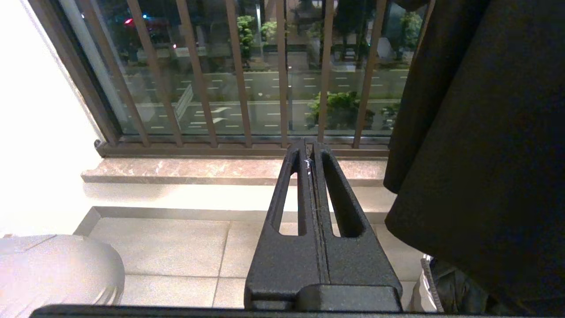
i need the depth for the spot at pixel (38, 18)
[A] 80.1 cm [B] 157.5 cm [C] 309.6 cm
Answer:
A
